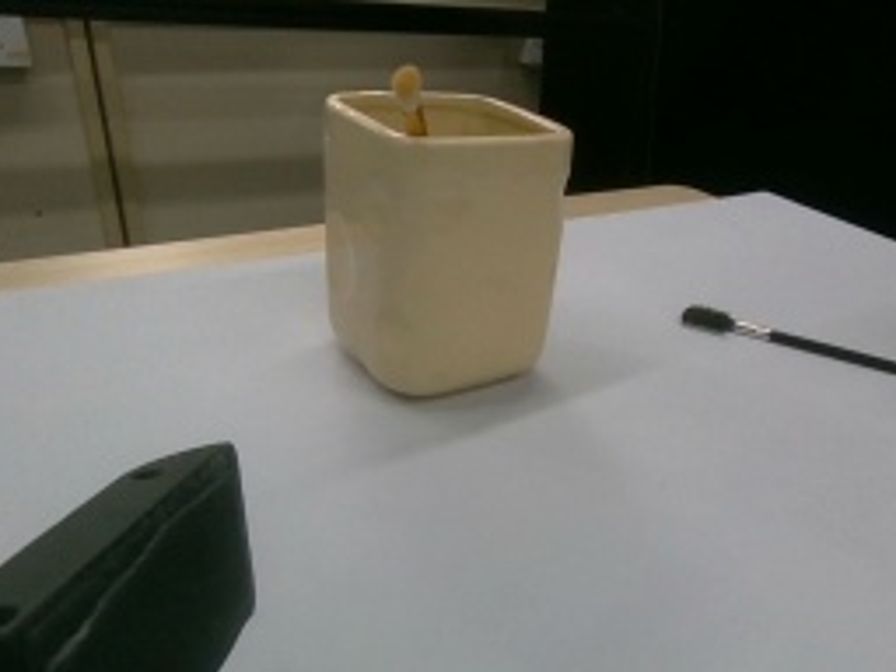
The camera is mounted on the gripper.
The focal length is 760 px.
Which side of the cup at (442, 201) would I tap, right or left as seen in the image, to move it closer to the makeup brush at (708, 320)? Left.
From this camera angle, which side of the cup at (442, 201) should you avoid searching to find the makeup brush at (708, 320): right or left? Left.
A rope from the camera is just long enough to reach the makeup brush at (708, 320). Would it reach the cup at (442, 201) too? Yes.
